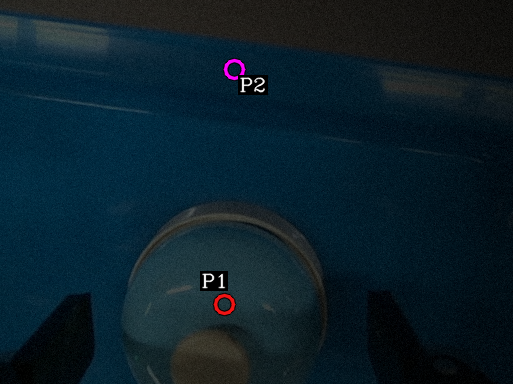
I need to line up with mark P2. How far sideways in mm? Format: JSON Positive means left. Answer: {"left_mm": -4}
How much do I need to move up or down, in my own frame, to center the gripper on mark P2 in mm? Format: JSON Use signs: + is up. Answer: {"up_mm": 80}
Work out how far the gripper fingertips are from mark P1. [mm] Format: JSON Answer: {"value_mm": 43}
